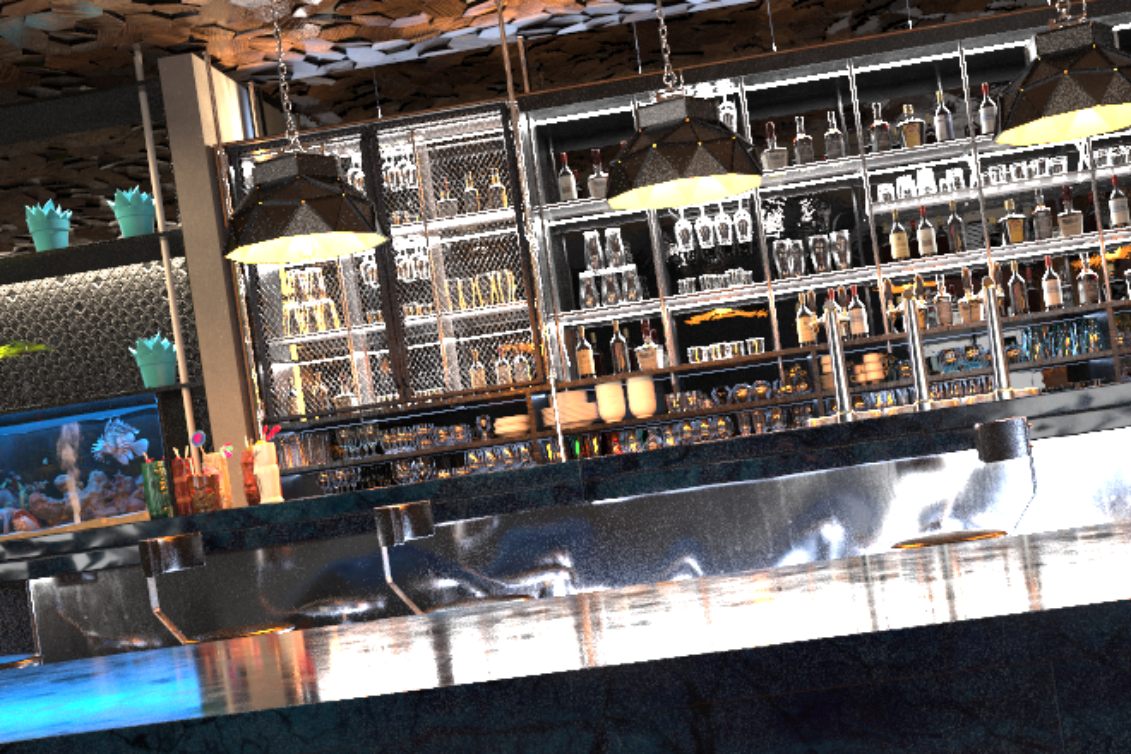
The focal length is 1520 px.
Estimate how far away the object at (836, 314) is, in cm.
804.4
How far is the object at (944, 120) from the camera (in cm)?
794.5
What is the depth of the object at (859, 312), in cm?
800.8
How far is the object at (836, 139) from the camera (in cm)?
798.8
